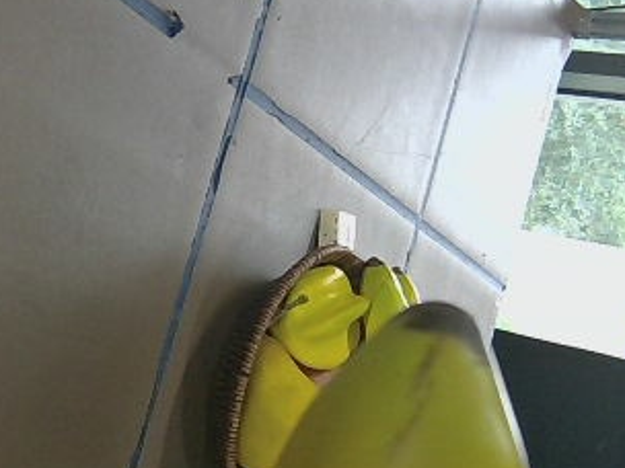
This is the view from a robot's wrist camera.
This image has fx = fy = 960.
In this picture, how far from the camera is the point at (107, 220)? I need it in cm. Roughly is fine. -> 53 centimetres
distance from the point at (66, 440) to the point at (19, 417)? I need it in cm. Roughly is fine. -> 5 centimetres
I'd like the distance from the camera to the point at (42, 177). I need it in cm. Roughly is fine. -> 48 centimetres
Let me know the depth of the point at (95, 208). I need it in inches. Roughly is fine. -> 21 inches
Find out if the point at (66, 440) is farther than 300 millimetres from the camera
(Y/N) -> Y
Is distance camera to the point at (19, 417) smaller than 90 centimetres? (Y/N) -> Y
